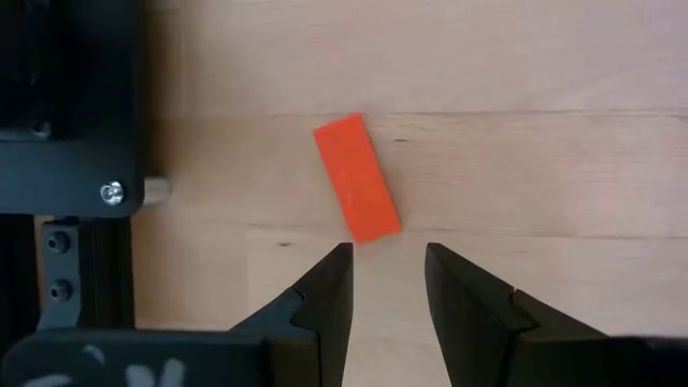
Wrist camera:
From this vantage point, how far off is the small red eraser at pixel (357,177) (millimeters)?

Maybe 142 mm.

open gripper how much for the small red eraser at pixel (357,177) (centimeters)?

It measures about 2.1 cm.

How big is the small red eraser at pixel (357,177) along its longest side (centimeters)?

5.1 cm end to end.

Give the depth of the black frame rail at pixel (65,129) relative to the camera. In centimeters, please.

Depth: 13.5 cm.

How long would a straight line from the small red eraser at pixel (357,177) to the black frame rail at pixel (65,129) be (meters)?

Around 0.116 m.

